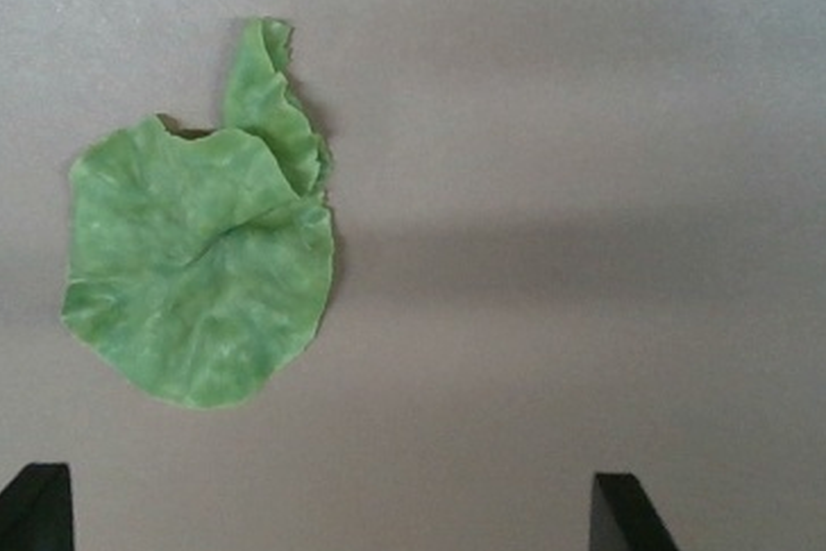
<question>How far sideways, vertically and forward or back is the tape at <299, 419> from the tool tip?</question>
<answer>I don't see any tape in this image.</answer>
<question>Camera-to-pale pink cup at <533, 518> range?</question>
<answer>The camera can't see the pale pink cup from here.</answer>
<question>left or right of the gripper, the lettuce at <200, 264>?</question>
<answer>Hmm, left.</answer>
